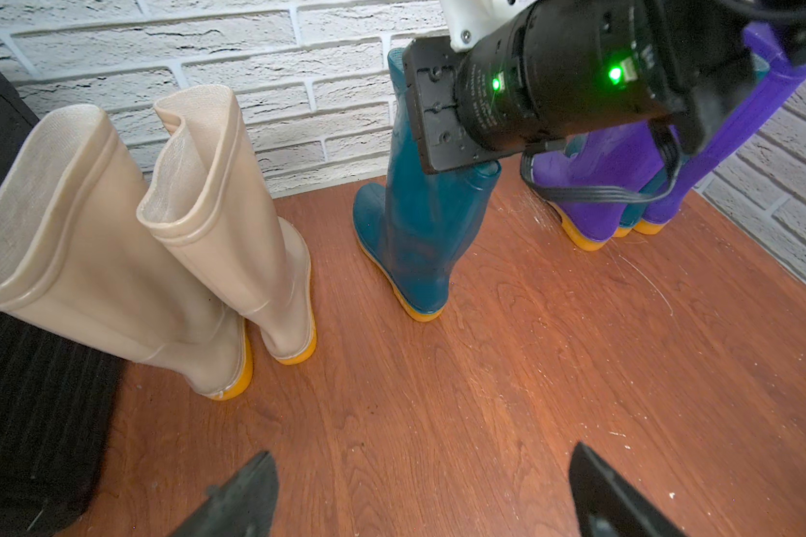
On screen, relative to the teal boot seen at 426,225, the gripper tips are lower.
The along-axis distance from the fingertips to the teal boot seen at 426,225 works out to 24.1 centimeters.
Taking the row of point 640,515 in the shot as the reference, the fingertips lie above it.
